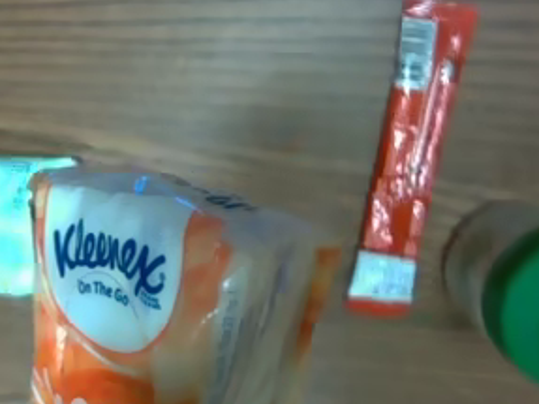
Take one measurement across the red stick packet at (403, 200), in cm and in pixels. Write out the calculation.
True span ≈ 15.4 cm
Opposite edges: (381, 314), (442, 2)
Apparent span = √((442 − 381)² + (314 − 2)²) = 318 px
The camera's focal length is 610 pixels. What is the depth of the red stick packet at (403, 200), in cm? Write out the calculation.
Depth = focal length × true span / apparent span = 610 × 15.4 / 318 = 29.5 cm
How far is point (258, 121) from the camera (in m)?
0.312
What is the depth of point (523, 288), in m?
0.235
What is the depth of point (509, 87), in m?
0.292
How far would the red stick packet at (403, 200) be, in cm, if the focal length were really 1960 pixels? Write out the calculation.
Depth = focal length × true span / apparent span = 1960 × 15.4 / 318 = 94.9 cm
